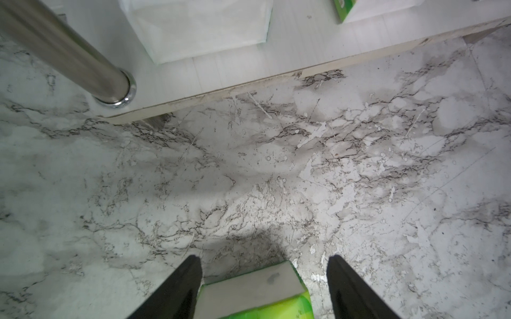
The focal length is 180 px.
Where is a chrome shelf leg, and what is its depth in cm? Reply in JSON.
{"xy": [69, 53], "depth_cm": 8.9}
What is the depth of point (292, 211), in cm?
20.6
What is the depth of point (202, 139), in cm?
20.1
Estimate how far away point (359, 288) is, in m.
0.07
